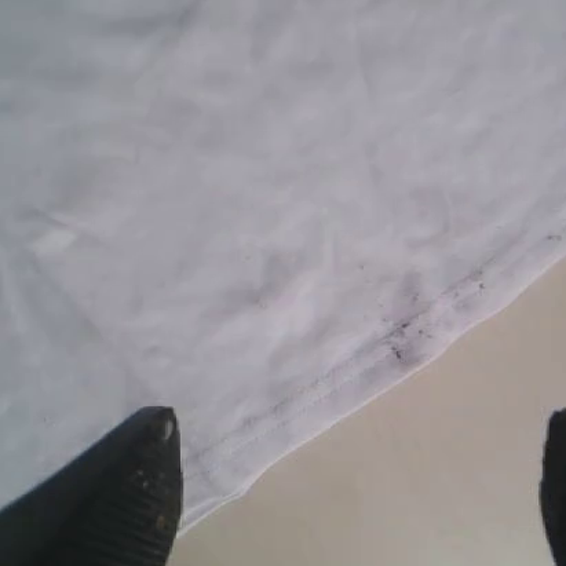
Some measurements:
(1) Which way is the hem seen at <405, 329> from the fingertips, left or right, and how far in cm?
Solution: 2.2 right
(2) What is the forward (approach-axis) distance from the jaw tips to the hem seen at <405, 329> in cm? Leave out the unit.
Solution: 16.4
